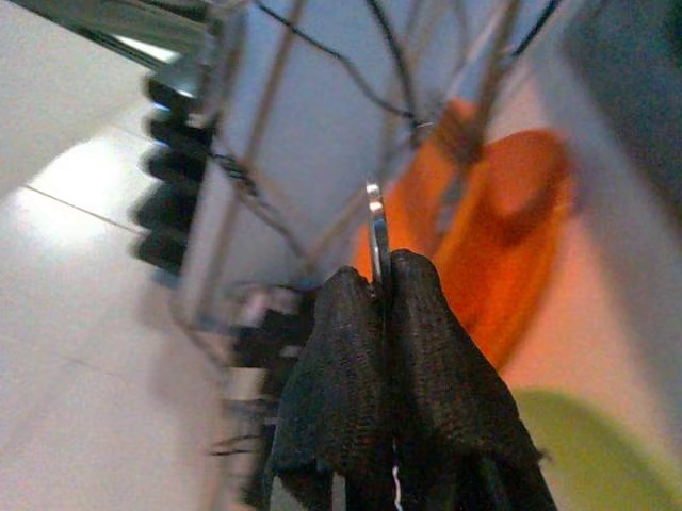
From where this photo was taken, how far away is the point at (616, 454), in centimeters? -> 13.9 centimeters
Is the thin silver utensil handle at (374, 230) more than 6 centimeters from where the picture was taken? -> yes
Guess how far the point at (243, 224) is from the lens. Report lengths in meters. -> 0.568 meters
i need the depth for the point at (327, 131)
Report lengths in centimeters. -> 45.9 centimeters
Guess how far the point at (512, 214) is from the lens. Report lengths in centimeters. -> 26.5 centimeters
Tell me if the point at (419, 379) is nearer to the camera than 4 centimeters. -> no
